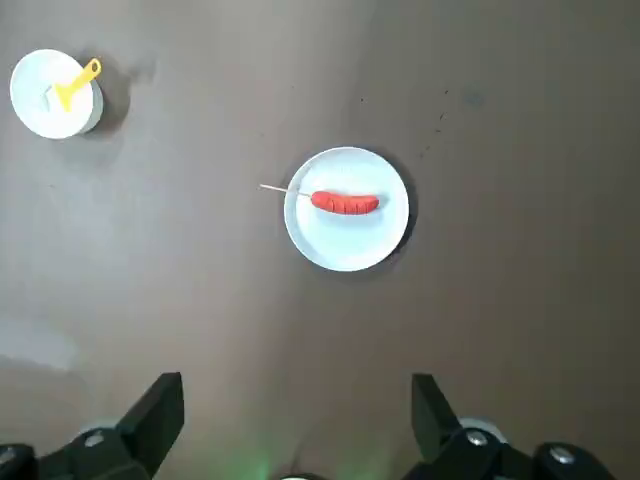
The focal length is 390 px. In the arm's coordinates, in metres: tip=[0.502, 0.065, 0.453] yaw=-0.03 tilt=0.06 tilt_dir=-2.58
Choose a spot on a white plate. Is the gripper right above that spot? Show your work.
White plate: at (338, 242)
Spot straight below the gripper: (330, 234)
Error right in the picture ≈ 0.012 m
Error up in the picture ≈ -0.012 m
Picture right, in the arm's axes = (cos(yaw), sin(yaw)) = (cos(-0.03), sin(-0.03)) = (1.000, -0.030)
Picture up, in the arm's axes = (-sin(yaw), cos(yaw)) = (0.030, 1.000)
Move = error right × picture right + error up × picture up = 0.012 × (1.000, -0.030) + (-0.012) × (0.030, 1.000) = (0.012, -0.012) m
Goal = tip + move = (0.502, 0.065) + (0.012, -0.012) = (0.514, 0.053) m
Length of the move = √(0.012² + (-0.012)²) = 0.017 m
Lined up (within 0.02 m)? 0.017 < 0.02, so yes
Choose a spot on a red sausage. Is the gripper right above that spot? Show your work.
Red sausage: at (332, 202)
Spot straight below the gripper: (330, 234)
Error right in the picture ≈ 0.003 m
Error up in the picture ≈ 0.051 m
Picture right, in the arm's axes = (cos(yaw), sin(yaw)) = (cos(-0.03), sin(-0.03)) = (1.000, -0.030)
Picture up, in the arm's axes = (-sin(yaw), cos(yaw)) = (0.030, 1.000)
Move = error right × picture right + error up × picture up = 0.003 × (1.000, -0.030) + 0.051 × (0.030, 1.000) = (0.005, 0.051) m
Goal = tip + move = (0.502, 0.065) + (0.005, 0.051) = (0.507, 0.116) m
Length of the move = √(0.005² + 0.051²) = 0.051 m
Lined up (within 0.02 m)? 0.051 ≥ 0.02, so no
